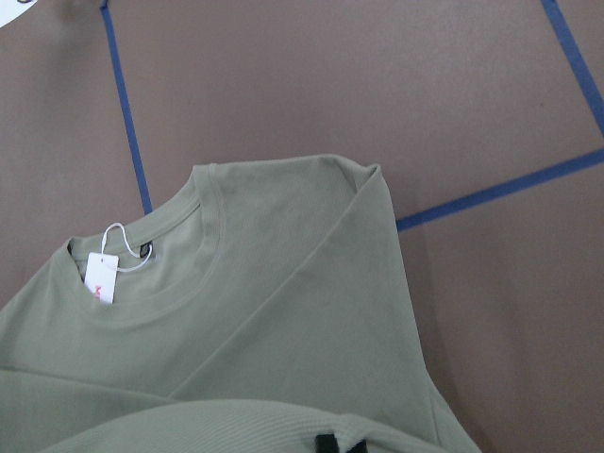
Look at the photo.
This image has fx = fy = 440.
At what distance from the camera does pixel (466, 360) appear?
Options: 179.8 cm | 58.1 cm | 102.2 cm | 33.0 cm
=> 33.0 cm
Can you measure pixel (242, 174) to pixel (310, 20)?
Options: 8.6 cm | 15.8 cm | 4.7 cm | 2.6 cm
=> 15.8 cm
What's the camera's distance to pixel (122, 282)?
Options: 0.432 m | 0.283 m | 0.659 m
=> 0.432 m
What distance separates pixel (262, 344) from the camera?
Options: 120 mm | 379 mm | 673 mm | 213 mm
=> 379 mm
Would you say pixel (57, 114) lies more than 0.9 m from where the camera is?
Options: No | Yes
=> No
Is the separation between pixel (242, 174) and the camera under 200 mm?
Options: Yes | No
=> No
